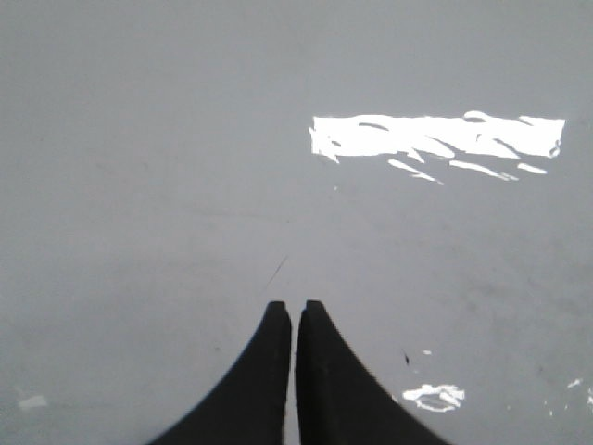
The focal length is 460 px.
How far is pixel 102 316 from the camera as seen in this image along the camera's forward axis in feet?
0.62

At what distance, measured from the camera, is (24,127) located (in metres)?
0.21

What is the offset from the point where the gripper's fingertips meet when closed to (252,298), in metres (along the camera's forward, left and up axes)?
(0.078, 0.019, -0.007)

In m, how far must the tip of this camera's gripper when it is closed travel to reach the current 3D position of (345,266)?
0.09

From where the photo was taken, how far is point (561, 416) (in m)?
0.19

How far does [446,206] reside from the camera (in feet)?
0.69

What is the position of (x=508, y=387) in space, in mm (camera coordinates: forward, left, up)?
(191, -87, -76)

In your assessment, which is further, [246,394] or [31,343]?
[31,343]

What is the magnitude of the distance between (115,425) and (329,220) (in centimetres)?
11.8

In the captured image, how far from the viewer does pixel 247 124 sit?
8.52 inches

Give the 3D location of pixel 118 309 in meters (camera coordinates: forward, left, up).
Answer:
(0.190, 0.074, -0.043)

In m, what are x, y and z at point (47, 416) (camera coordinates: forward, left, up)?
(0.177, 0.096, -0.082)

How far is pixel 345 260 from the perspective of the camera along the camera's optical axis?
201 millimetres

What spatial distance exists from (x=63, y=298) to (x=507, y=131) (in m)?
0.21

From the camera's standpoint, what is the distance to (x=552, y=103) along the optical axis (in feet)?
0.76

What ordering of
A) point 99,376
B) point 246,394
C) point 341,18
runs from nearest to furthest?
point 246,394
point 99,376
point 341,18

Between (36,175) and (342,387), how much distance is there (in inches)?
7.09

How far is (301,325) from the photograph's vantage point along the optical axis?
0.338 ft

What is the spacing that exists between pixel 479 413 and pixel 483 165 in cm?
10.9

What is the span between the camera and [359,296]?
0.647 ft

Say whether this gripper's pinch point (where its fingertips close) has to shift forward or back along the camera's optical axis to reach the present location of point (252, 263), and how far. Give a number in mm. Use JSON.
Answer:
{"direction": "forward", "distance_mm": 82}

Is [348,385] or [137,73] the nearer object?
[348,385]

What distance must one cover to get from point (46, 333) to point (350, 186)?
0.463 feet

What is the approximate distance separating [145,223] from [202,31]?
0.10 meters

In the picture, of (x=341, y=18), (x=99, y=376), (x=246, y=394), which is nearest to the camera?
(x=246, y=394)

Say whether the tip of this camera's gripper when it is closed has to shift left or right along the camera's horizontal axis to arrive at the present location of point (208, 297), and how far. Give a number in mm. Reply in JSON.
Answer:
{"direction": "left", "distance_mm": 37}
